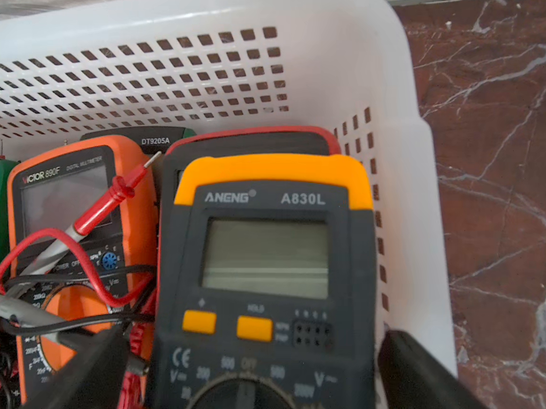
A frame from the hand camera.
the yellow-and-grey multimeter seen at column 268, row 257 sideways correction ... 0.5 centimetres right
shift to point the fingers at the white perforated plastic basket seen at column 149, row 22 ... 4.7 centimetres left / 7.5 centimetres up
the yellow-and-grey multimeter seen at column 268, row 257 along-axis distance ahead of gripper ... 1.6 centimetres
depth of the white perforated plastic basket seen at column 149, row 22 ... 14.8 centimetres
